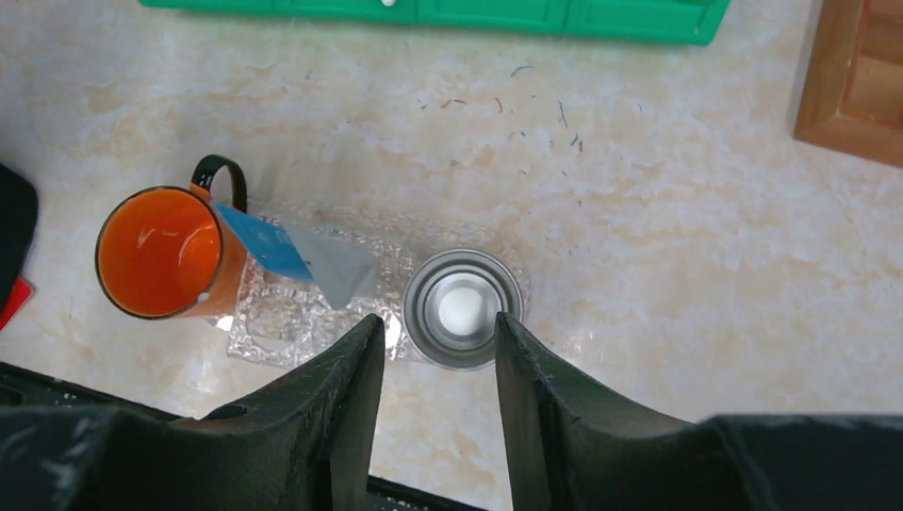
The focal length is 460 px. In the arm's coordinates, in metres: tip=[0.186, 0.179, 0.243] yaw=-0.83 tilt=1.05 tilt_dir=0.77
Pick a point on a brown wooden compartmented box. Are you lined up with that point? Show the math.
Brown wooden compartmented box: pixel (864, 20)
Going straight down, the gripper lands at: (457, 333)
Error right in the image ≈ 0.312 m
Error up in the image ≈ 0.234 m
Image right, in the arm's axes = (cos(yaw), sin(yaw)) = (cos(-0.83), sin(-0.83)) = (0.675, -0.738)
Image up, in the arm's axes = (-sin(yaw), cos(yaw)) = (0.738, 0.675)
Move = error right × image right + error up × image up = 0.312 × (0.675, -0.738) + 0.234 × (0.738, 0.675) = (0.383, -0.072) m
Target = tip + move = (0.186, 0.179) + (0.383, -0.072) = (0.569, 0.107) m
Distance to move = √(0.383² + (-0.072)²) = 0.390 m
Lined up (within 0.02 m)? 0.390 ≥ 0.02, so no
